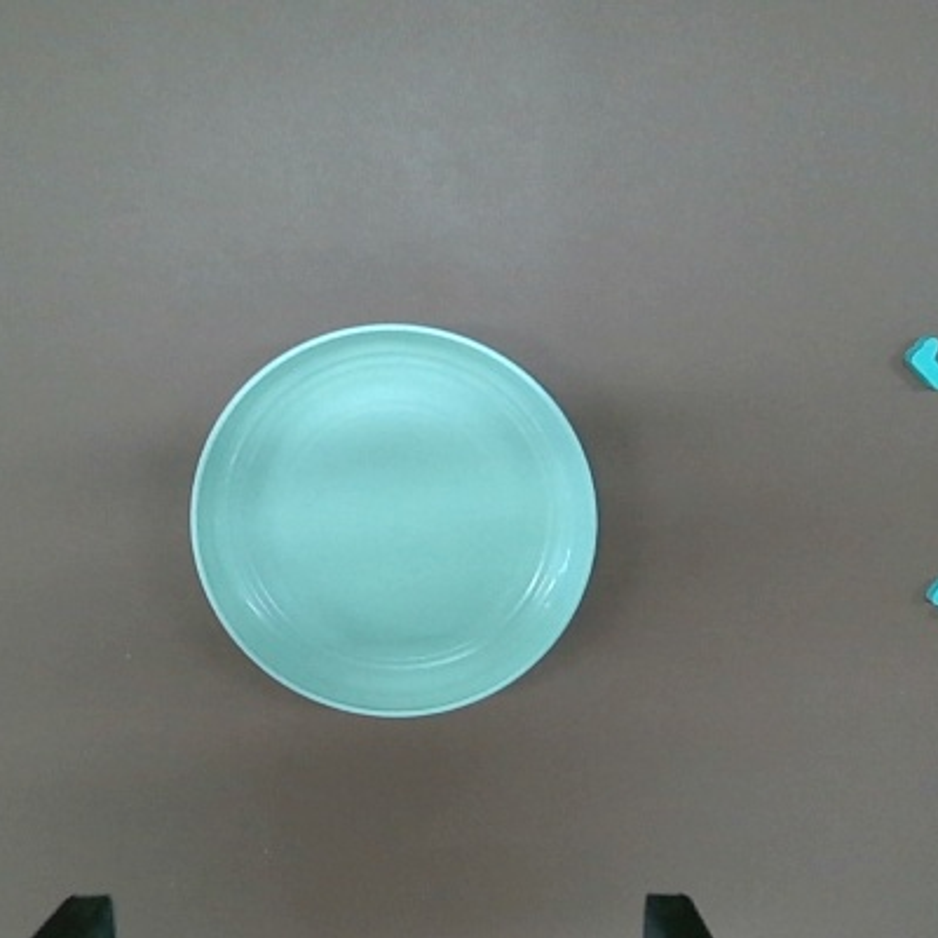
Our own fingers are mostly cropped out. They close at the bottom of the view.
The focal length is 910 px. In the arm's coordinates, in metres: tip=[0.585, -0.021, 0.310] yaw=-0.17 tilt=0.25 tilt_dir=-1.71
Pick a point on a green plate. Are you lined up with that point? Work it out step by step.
Green plate: pixel (397, 510)
Spot straight below the gripper: (411, 493)
Offset right in the picture ≈ -0.008 m
Offset up in the picture ≈ -0.008 m
Picture right, in the arm's axes = (cos(yaw), sin(yaw)) = (cos(-0.17), sin(-0.17)) = (0.986, -0.169)
Picture up, in the arm's axes = (-sin(yaw), cos(yaw)) = (0.169, 0.986)
Move = offset right * picture right + offset up * picture up = -0.008 * (0.986, -0.169) + (-0.008) * (0.169, 0.986) = (-0.009, -0.007) m
New position = tip + move = (0.585, -0.021) + (-0.009, -0.007) = (0.576, -0.028) m
Length of the move = sqrt((-0.009)^2 + (-0.007)^2) = 0.011 m
Lined up (within 0.02 m)? 0.011 < 0.02, so yes
